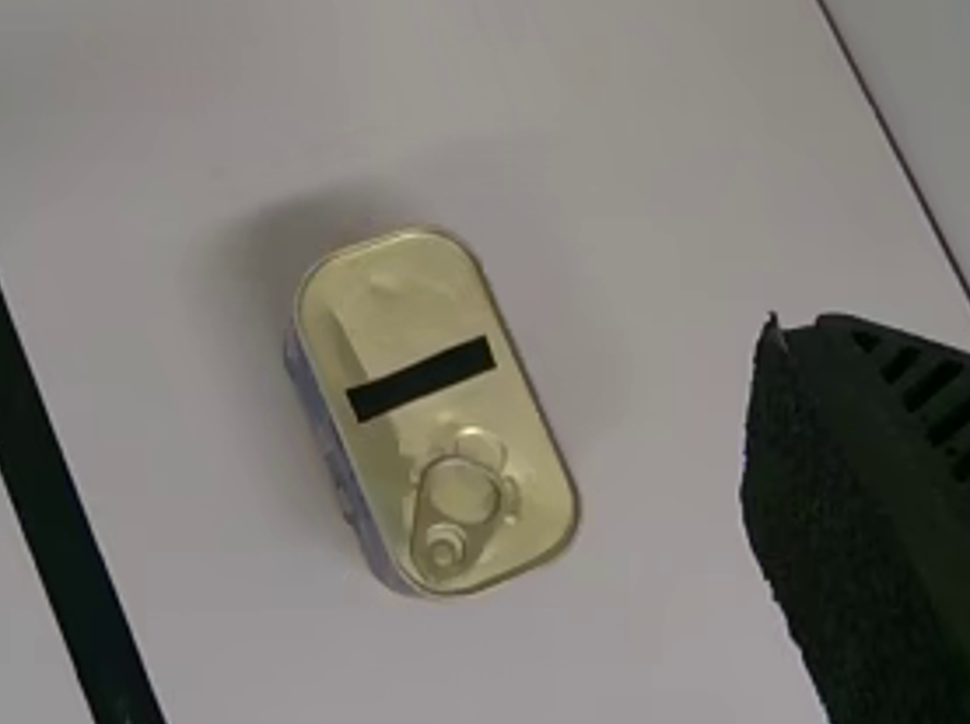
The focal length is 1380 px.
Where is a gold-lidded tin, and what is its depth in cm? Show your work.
Pixel: (407, 368)
Opposite edges: (350, 245), (495, 583)
Size in pixels = sqrt((495 - 350)^2 + (583 - 245)^2) = 368 px
Physical size: about 10.0 cm
Depth = focal length * physical size / size in pixels = 1380 * 10.0 / 368 = 37.5 cm
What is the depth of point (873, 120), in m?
0.486
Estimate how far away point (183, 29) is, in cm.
44.6
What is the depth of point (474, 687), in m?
0.405
